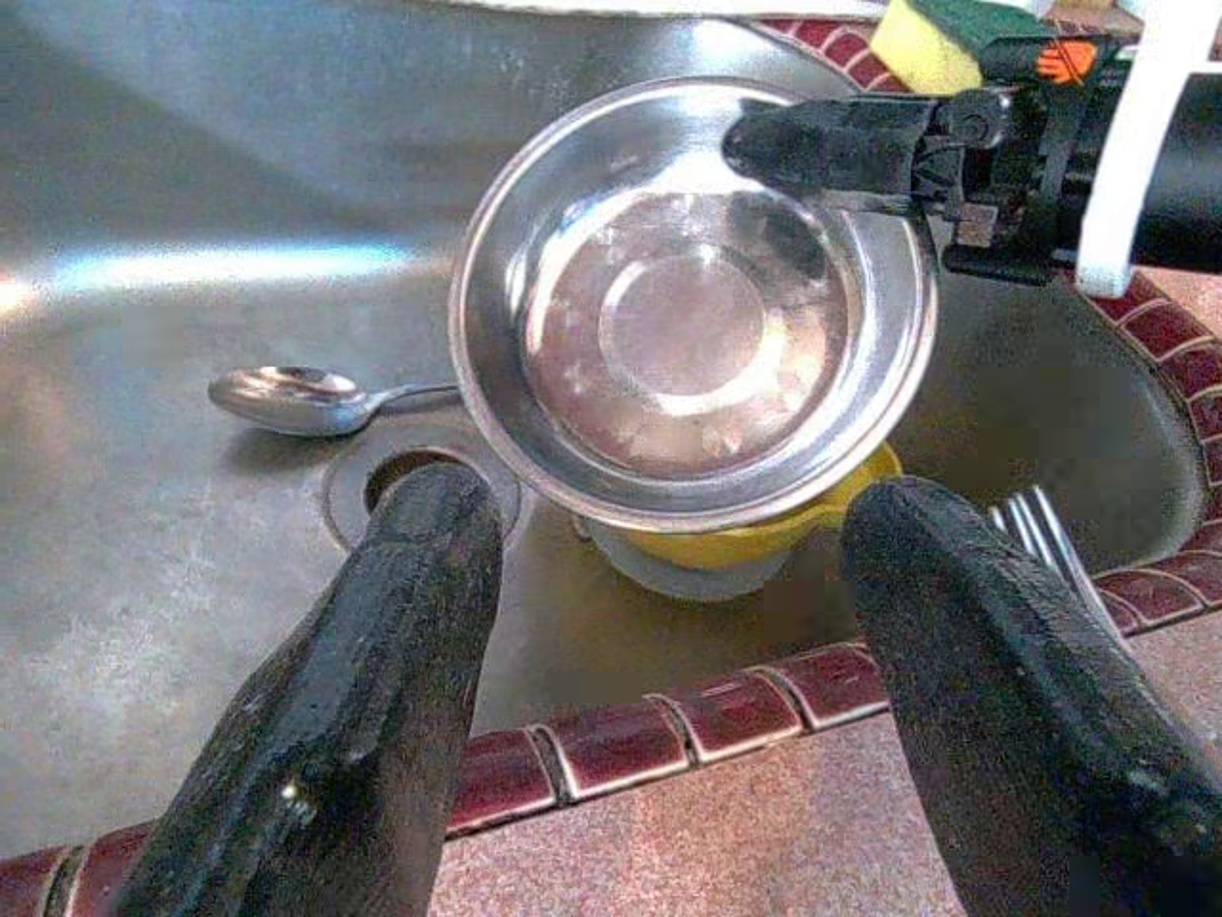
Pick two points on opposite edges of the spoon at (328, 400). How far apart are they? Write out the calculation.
Actual size ≈ 3.0 cm
Edges: (325, 436), (332, 373)
Apparent size = sqrt((332 - 325)^2 + (436 - 373)^2) = 63 px
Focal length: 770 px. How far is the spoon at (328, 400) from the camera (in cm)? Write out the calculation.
Depth = focal length * actual size / apparent size = 770 * 3.0 / 63 = 36.7 cm
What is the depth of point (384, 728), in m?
0.061
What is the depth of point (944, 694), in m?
0.078
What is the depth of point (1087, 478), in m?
0.250
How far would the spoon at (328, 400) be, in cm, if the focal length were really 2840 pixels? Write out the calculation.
Depth = focal length * actual size / apparent size = 2840 * 3.0 / 63 = 135.2 cm
